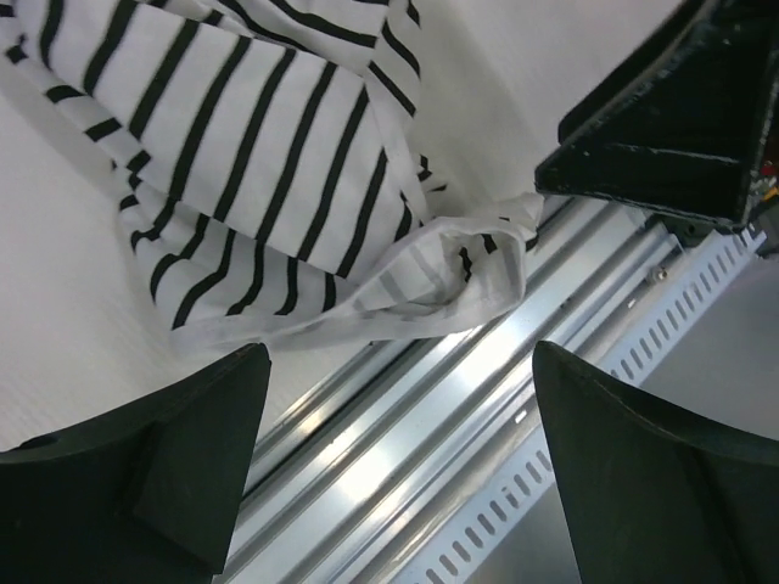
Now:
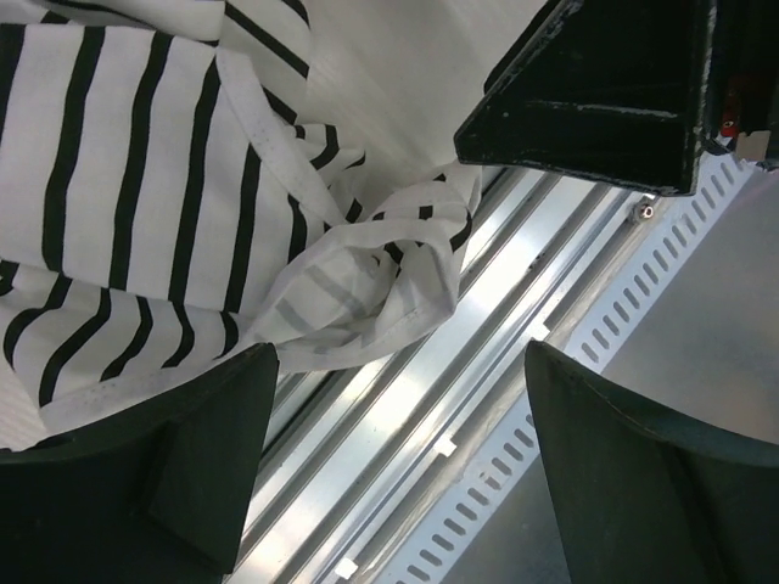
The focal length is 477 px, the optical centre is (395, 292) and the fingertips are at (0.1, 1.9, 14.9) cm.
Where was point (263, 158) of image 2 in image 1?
[390, 160]
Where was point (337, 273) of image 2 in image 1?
[431, 257]
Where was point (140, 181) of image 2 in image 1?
[297, 160]
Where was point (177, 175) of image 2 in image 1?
[324, 160]
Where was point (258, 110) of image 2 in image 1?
[393, 124]
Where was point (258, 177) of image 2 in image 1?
[384, 172]
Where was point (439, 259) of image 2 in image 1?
[515, 254]
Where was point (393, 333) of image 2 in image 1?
[470, 312]
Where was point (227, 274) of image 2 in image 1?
[348, 240]
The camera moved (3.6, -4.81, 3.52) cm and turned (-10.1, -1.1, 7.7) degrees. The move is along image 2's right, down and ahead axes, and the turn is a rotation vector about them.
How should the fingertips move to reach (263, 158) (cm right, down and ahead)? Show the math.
Match in image 1: (390, 160)
Lens distortion: small
Corrected for the turn = (390, 160) rotated by (10.1, 1.1, -7.7) degrees = (374, 66)
Shift in x = 374 - 263 = 111 px
Pixels from centre = 374 - 395 = -21 px
Depth = (focal length * move right - pixels from centre * move ahead) / shift = (477 * 3.6 - (-21) * 3.52) / 111 = (1717.2 - (-73.92)) / 111 = 1791.12 / 111 = 16.1 cm
Right of the camera = (x - centre x) * depth / focal length = (263 - 395) * 16.1 / 477 = -4.5 cm
Down from the camera = (y - centre y) * depth / focal length = (158 - 292) * 16.1 / 477 = -4.5 cm
From the fingertips = (right, down, depth) - fingertips = (-4.5, -4.5, 16.1) - (0.1, 1.9, 14.9) = (-4.6, -6.4, 1.2) cm
Between the fingers? no
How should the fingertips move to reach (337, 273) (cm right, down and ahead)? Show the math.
Match in image 1: (431, 257)
Lens distortion: small
Corrected for the turn = (431, 257) rotated by (10.1, 1.1, -7.7) degrees = (430, 165)
Shift in y = 165 - 273 = -108 px
Pixels from centre = 165 - 292 = -127 px
Depth = (focal length * move down - pixels from centre * move ahead) / shift = (477 * (-4.81) - (-127) * 3.52) / (-108) = (-2294.37 - (-447.04)) / (-108) = -1847.33 / (-108) = 17.1 cm
Right of the camera = (x - centre x) * depth / focal length = (337 - 395) * 17.1 / 477 = -2.1 cm
Down from the camera = (y - centre y) * depth / focal length = (273 - 292) * 17.1 / 477 = -0.7 cm
From the fingertips = (right, down, depth) - fingertips = (-2.1, -0.7, 17.1) - (0.1, 1.9, 14.9) = (-2.2, -2.6, 2.2) cm
Between the fingers? no
